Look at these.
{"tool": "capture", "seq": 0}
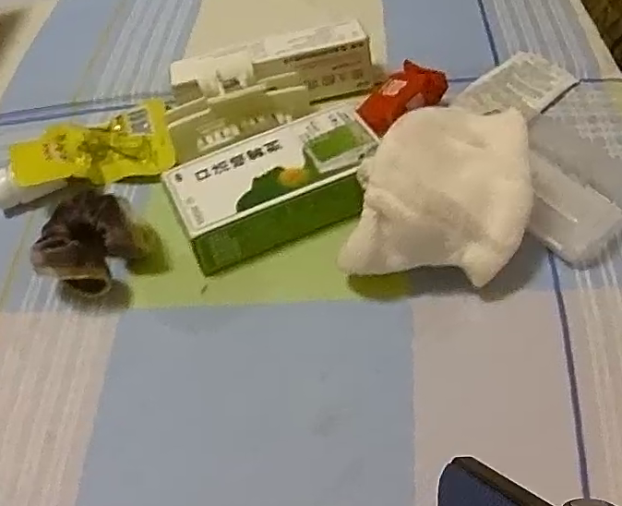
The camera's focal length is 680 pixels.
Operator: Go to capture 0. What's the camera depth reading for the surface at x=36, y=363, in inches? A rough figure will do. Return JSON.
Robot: {"answer_in": 13}
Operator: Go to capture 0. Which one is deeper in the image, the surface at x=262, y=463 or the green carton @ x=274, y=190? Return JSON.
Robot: {"answer": "green carton @ x=274, y=190"}
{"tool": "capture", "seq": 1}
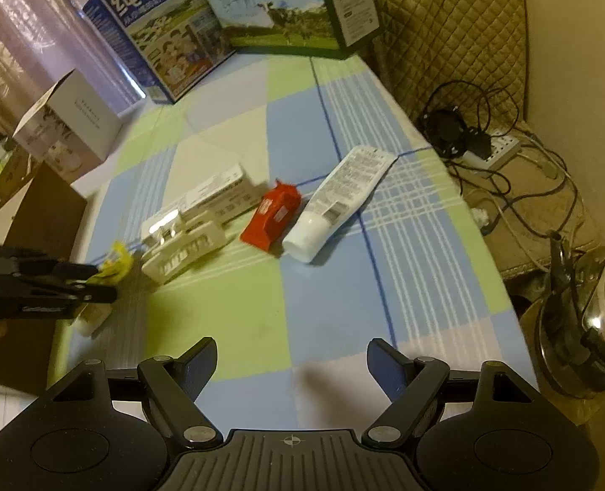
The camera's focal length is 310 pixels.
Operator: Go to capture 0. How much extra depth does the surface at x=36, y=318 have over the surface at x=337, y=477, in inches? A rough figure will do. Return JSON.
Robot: {"answer_in": 3}
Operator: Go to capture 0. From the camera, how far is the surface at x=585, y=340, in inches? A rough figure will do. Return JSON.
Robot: {"answer_in": 12}
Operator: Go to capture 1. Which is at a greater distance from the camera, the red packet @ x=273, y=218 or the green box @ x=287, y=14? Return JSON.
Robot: {"answer": "green box"}
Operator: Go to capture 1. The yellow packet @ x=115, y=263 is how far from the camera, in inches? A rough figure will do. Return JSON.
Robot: {"answer_in": 11}
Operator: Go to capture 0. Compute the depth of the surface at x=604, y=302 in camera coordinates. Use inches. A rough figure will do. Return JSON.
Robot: {"answer_in": 13}
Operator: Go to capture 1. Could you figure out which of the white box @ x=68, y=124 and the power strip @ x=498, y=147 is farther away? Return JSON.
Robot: {"answer": "power strip"}
